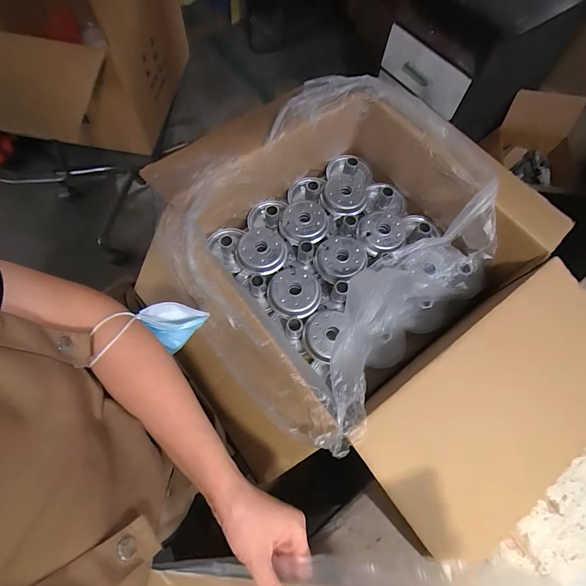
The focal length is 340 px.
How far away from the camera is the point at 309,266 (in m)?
0.638

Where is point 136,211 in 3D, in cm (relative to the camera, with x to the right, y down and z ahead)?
(-64.7, -33.5, 141.8)

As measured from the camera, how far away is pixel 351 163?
2.271 ft

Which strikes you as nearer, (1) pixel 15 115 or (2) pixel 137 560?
(2) pixel 137 560

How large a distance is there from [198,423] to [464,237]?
501 mm

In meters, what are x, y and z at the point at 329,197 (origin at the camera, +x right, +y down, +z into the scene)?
(0.068, -0.181, 0.650)

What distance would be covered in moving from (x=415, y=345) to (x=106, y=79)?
876mm

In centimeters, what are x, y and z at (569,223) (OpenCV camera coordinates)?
(50.4, -12.7, 62.7)

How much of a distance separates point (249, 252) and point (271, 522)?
40.3cm

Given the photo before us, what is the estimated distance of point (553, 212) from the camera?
2.047 feet

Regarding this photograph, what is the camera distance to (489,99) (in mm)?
1075

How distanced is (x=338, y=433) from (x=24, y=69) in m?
0.911

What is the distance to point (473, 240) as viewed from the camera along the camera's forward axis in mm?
576

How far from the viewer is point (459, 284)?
0.585 m

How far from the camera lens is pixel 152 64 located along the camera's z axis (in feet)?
2.810

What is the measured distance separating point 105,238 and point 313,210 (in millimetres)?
1143

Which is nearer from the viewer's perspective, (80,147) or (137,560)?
(137,560)

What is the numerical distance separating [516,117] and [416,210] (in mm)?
833

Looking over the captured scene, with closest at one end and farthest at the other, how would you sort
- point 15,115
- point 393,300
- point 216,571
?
1. point 216,571
2. point 393,300
3. point 15,115

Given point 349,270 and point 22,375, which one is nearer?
point 22,375

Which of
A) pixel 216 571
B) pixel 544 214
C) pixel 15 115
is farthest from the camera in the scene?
pixel 15 115

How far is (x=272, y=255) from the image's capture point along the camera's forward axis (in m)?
0.593

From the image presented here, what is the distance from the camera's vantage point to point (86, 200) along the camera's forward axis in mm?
1531
